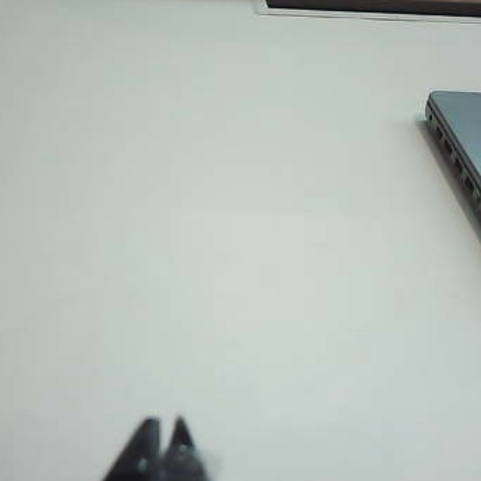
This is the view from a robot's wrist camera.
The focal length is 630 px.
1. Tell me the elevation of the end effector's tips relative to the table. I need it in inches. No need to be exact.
Approx. 5 inches
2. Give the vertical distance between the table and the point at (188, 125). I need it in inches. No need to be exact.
Approx. 0 inches
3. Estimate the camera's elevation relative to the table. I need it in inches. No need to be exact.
Approx. 9 inches
